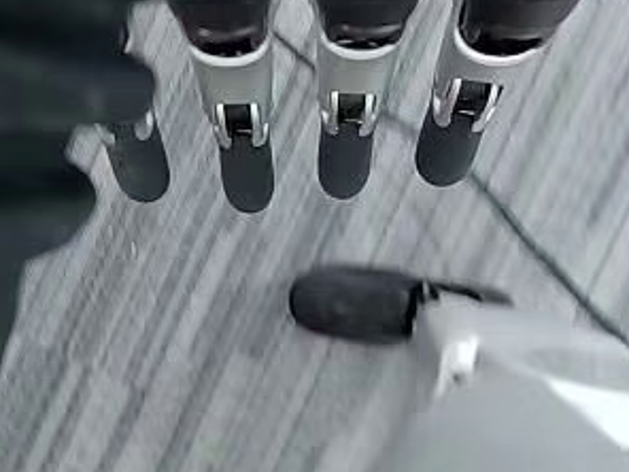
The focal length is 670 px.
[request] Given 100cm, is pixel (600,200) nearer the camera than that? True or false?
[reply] true
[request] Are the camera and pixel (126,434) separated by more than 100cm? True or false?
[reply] false
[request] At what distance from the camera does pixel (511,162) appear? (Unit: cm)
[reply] Somewhere near 55.4cm.
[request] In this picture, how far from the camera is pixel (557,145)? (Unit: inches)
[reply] Roughly 21.9in.
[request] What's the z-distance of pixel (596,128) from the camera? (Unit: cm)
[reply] Pixel (596,128) sits about 56.1cm away.
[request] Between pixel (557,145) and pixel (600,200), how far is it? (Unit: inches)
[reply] Best guess: 2.1in.
